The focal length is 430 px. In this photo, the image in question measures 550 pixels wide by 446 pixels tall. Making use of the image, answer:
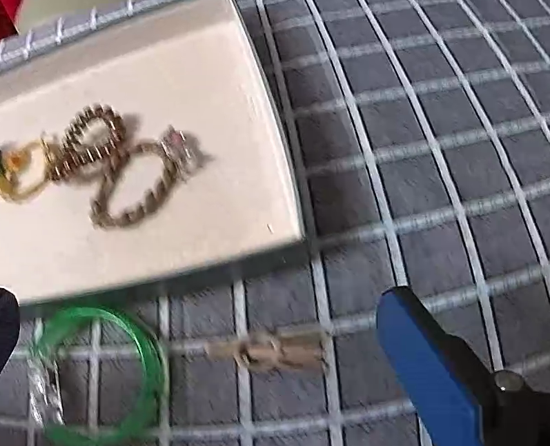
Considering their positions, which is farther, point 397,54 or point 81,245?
point 397,54

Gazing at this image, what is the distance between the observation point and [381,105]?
0.245 meters

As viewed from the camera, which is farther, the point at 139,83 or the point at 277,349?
the point at 139,83

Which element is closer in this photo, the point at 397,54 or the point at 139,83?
the point at 397,54

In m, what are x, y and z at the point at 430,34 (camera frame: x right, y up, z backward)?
(0.116, 0.128, -0.266)

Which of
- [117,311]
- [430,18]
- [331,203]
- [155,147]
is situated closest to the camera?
[117,311]

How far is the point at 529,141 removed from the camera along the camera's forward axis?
0.712 ft

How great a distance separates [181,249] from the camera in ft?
0.721

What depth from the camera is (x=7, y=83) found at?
0.292 meters

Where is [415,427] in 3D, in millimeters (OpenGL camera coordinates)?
(65, -91, -166)

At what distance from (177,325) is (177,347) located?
12 millimetres

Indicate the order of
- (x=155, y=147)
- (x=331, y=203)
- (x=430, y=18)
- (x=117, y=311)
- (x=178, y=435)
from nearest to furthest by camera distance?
(x=178, y=435) < (x=117, y=311) < (x=331, y=203) < (x=155, y=147) < (x=430, y=18)

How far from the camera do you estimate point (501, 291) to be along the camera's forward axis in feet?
0.610

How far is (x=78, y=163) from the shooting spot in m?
0.244

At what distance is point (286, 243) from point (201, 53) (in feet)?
0.594

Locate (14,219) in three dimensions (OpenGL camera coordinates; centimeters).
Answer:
(-17.1, -0.2, -24.5)

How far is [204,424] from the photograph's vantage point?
18.0cm

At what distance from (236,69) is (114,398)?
219mm

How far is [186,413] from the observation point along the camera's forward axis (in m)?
0.183

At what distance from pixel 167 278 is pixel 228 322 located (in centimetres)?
4.0

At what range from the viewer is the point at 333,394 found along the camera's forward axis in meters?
0.179

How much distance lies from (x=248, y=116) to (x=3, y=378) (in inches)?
8.59

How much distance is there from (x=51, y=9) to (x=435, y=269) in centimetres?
60.8
